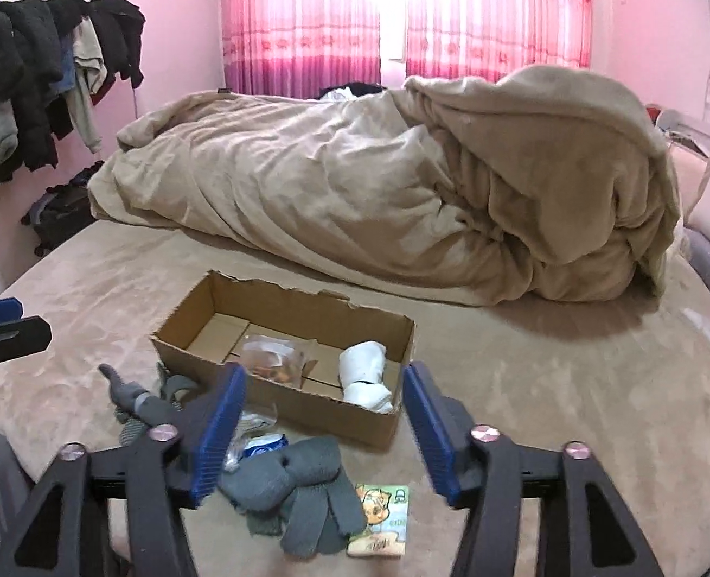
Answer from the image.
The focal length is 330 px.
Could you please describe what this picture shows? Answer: The picture shows a bedroom in which various small items and a container lie on a bed with a beige cover, viewed from behind robotic grippers.
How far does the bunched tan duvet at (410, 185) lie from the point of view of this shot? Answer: about 43.3 cm
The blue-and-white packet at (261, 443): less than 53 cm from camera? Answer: yes
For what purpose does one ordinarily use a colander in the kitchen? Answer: A colander is ordinarily used to drain water from foods such as pasta or washed vegetables.
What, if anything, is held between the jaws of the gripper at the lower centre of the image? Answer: The gripper does not appear to be holding anything.
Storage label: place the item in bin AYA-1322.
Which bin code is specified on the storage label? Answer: The specified bin code is AYA-1322.
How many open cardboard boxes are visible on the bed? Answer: One cardboard box
